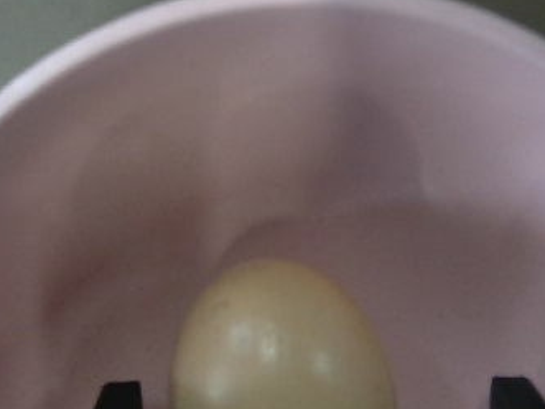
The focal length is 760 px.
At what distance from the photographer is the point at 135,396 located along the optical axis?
13.6cm

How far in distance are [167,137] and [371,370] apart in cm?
5.6

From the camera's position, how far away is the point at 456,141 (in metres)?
0.141

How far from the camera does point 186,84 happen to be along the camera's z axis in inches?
5.25

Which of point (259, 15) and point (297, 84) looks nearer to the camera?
point (259, 15)

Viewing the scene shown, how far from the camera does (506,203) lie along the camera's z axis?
14.5 cm

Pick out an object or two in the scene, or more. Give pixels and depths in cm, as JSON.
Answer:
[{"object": "egg", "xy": [282, 403], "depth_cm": 13.4}, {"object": "pink bowl", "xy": [298, 7], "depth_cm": 10.8}]

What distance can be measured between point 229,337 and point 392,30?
61mm

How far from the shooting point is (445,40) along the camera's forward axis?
4.48 inches

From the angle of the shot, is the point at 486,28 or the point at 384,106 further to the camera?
the point at 384,106

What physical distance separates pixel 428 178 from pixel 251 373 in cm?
5.2

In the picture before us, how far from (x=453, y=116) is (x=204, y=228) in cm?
5.6

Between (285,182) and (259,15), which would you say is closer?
(259,15)

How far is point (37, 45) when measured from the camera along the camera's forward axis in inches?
6.16

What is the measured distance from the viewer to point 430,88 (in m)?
0.131

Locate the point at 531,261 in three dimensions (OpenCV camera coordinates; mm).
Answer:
(49, 11, 149)

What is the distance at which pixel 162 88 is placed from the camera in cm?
13.2

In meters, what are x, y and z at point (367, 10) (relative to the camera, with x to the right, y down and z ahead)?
(0.014, -0.028, 0.108)
